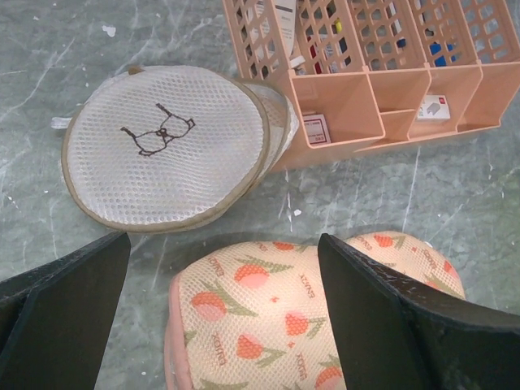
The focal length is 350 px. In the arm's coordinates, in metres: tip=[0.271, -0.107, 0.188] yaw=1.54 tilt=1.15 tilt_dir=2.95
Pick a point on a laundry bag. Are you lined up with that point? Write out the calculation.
Laundry bag: at (249, 340)
Where the gripper would land if it went straight down: (161, 259)
Offset right in the picture: about 0.061 m
Offset up in the picture: about -0.061 m
Picture right, in the arm's axes = (cos(yaw), sin(yaw)) = (cos(1.54), sin(1.54)) = (0.031, 1.000)
Picture up, in the arm's axes = (-sin(yaw), cos(yaw)) = (-1.000, 0.031)
Move = offset right * picture right + offset up * picture up = 0.061 * (0.031, 1.000) + (-0.061) * (-1.000, 0.031) = (0.063, 0.059) m
Target = tip + move = (0.271, -0.107) + (0.063, 0.059) = (0.334, -0.048) m
Length of the move = sqrt(0.063^2 + 0.059^2) = 0.086 m
Lined up (within 0.02 m)? 0.086 >= 0.02, so no
